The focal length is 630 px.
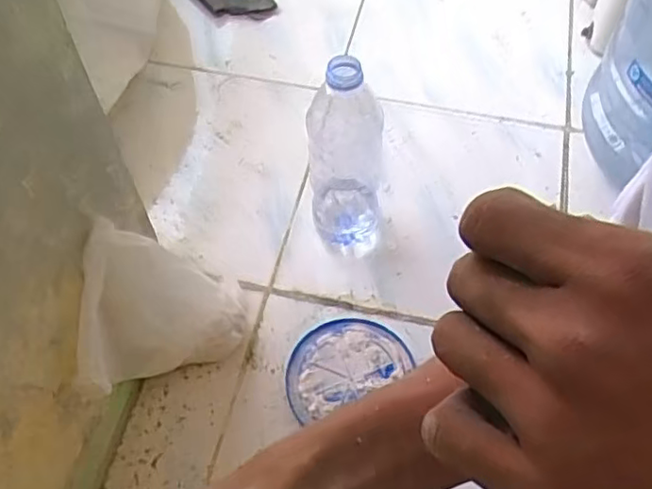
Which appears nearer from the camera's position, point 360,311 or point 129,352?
point 129,352

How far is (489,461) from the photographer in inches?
6.79

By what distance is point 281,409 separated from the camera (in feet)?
1.948

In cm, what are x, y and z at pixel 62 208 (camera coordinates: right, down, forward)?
(-17.7, -2.4, 42.6)

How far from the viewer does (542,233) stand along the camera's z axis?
0.553 ft

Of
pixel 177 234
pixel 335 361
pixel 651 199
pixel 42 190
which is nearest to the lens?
pixel 651 199

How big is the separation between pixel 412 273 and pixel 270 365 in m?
0.181

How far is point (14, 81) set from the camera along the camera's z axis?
1.198 feet

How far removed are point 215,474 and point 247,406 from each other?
66 millimetres

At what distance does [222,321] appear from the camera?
59.2 cm

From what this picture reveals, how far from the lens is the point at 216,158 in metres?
0.750

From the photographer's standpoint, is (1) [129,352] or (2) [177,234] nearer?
(1) [129,352]

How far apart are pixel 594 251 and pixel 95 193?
1.275 feet

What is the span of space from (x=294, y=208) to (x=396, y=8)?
1.205 feet

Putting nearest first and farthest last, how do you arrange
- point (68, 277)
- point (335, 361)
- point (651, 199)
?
point (651, 199), point (68, 277), point (335, 361)

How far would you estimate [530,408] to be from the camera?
163 millimetres

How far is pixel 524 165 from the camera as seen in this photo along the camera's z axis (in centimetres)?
72.6

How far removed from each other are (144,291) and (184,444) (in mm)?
156

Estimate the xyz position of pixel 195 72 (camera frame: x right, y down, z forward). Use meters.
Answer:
(-0.167, -0.222, 0.809)

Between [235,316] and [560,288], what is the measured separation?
471 mm

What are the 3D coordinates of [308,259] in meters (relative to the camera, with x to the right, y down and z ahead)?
(-0.019, 0.016, 0.677)

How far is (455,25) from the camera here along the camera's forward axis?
95.7 centimetres

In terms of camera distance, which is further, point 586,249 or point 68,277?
point 68,277
